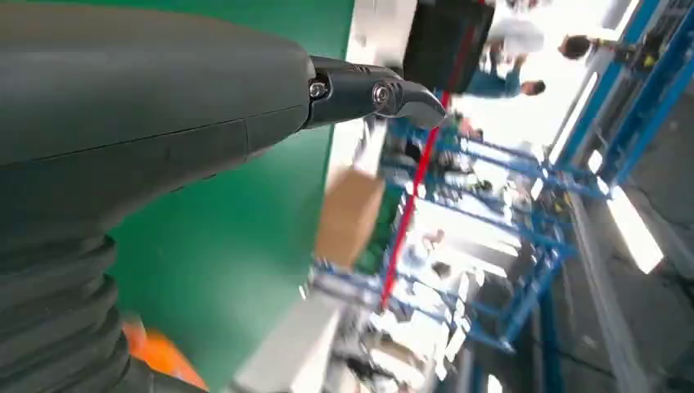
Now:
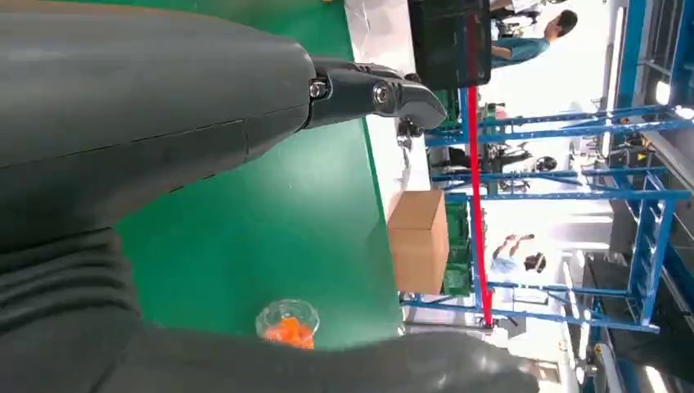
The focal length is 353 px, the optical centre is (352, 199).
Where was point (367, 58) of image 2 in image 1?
[362, 37]
